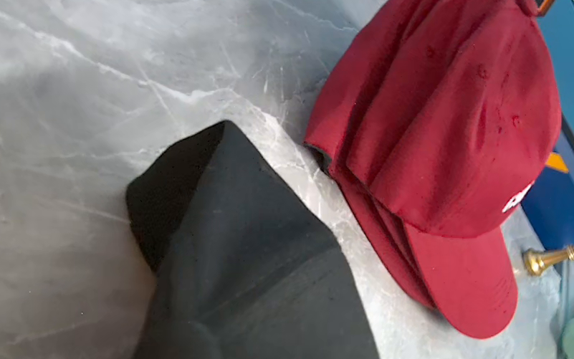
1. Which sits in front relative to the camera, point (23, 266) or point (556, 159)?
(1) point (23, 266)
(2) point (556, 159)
1
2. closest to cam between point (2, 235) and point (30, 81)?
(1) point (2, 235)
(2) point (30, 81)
1
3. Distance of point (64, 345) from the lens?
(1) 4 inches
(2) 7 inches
2
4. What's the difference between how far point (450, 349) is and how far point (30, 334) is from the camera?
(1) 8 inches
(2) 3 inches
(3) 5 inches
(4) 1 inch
1
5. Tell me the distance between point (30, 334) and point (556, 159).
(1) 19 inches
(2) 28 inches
2
